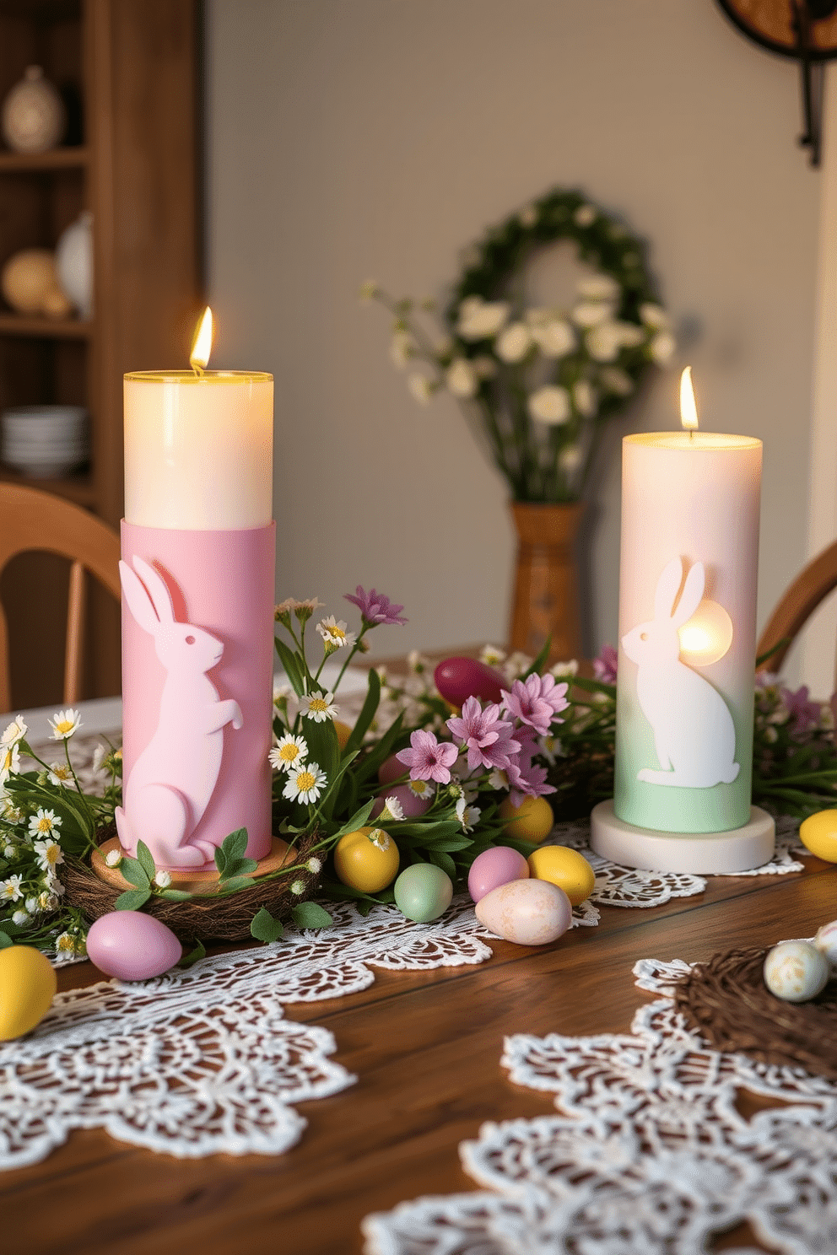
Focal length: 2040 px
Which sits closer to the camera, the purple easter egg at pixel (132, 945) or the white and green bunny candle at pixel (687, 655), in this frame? purple easter egg
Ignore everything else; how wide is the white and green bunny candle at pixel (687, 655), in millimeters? 77
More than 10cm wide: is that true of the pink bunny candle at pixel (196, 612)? nope
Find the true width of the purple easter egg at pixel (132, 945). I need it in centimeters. 3.4
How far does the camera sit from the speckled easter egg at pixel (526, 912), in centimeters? 105.9
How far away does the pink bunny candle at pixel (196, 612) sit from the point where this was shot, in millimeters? 1054
